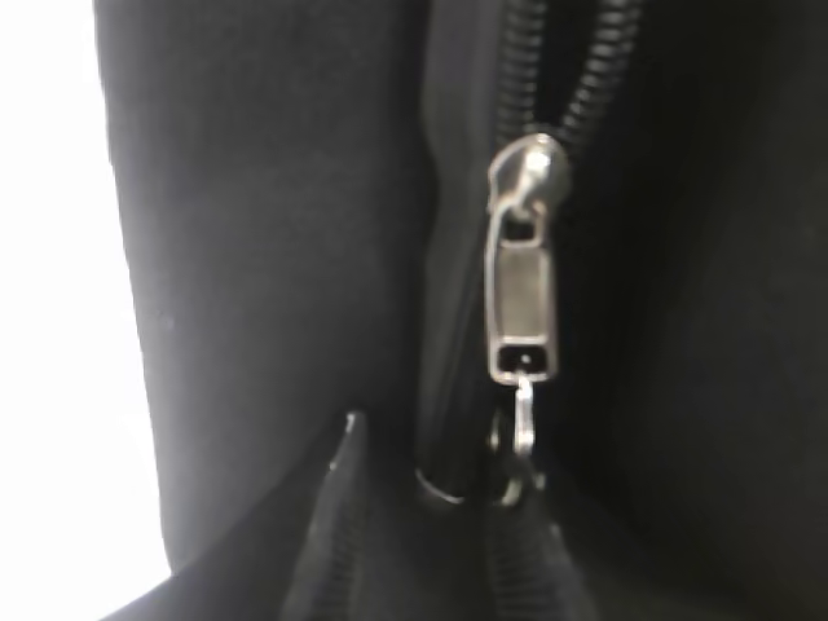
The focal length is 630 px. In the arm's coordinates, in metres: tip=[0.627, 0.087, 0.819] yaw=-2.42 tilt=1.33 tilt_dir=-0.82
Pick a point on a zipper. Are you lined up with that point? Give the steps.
Zipper: at (522, 303)
Spot straight below the gripper: (426, 456)
Gap right in the picture ≈ 0.017 m
Gap up in the picture ≈ -0.007 m (measured in the arm's xy plane; from this camera angle, the point appears above the landing spot)
Picture right, in the arm's axes = (cos(yaw), sin(yaw)) = (cos(-2.42), sin(-2.42)) = (-0.751, -0.661)
Picture up, in the arm's axes = (-sin(yaw), cos(yaw)) = (0.661, -0.751)
Move = gap right × picture right + gap up × picture up = 0.017 × (-0.751, -0.661) + (-0.007) × (0.661, -0.751) = (-0.017, -0.006) m
Goal = tip + move = (0.627, 0.087) + (-0.017, -0.006) = (0.610, 0.081) m
Distance to move = √((-0.017)² + (-0.006)²) = 0.018 m
Lined up (within 0.02 m)? 0.018 < 0.02, so yes
